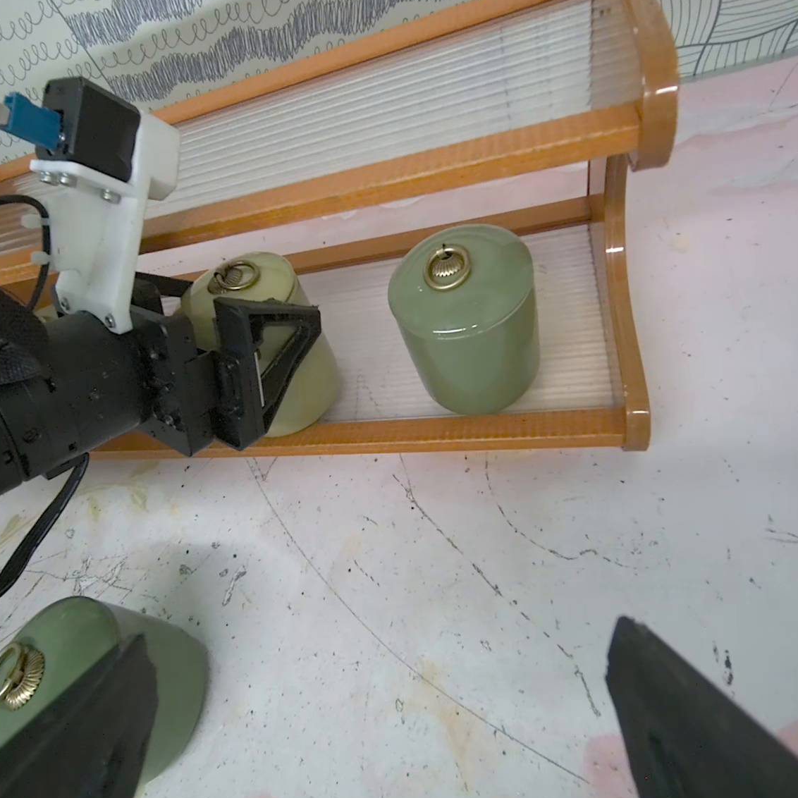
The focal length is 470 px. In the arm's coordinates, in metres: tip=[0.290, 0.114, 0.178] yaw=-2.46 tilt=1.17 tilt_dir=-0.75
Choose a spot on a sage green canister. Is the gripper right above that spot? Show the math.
Sage green canister: at (462, 285)
Going straight down, the gripper lands at: (492, 737)
Offset right in the picture ≈ 0.023 m (as if seen from straight overhead; perspective puts the point's pixel left of the landing spot)
Offset up in the picture ≈ 0.158 m
Picture right, in the arm's axes = (cos(yaw), sin(yaw)) = (cos(-2.46), sin(-2.46)) = (-0.777, -0.630)
Picture up, in the arm's axes = (-sin(yaw), cos(yaw)) = (0.630, -0.777)
Move = offset right · picture right + offset up · picture up = 0.023 · (-0.777, -0.630) + 0.158 · (0.630, -0.777) = (0.082, -0.137) m
Goal = tip + move = (0.290, 0.114) + (0.082, -0.137) = (0.372, -0.023) m
Length of the move = √(0.082² + (-0.137)²) = 0.160 m
Lined up (within 0.02 m)? 0.160 ≥ 0.02, so no
